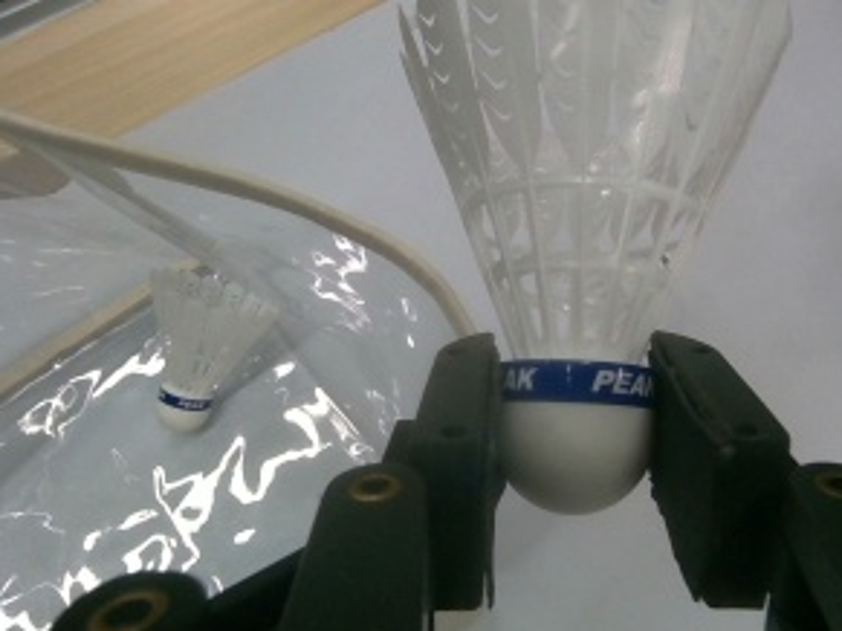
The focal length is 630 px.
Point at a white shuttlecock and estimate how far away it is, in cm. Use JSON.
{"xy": [215, 319], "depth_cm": 30.7}
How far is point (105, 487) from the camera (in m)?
0.321
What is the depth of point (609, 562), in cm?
37.4
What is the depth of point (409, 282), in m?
0.386
